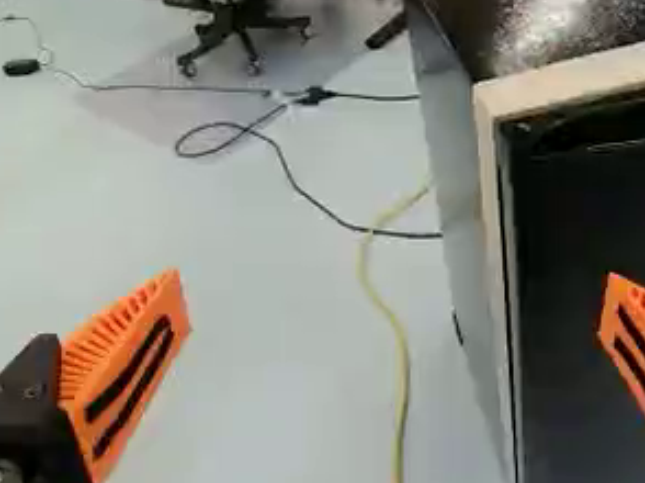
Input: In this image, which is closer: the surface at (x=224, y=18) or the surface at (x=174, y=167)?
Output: The surface at (x=174, y=167).
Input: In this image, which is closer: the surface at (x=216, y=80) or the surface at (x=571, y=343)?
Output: The surface at (x=571, y=343).
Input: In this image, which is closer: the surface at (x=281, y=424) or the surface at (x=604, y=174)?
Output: The surface at (x=604, y=174).
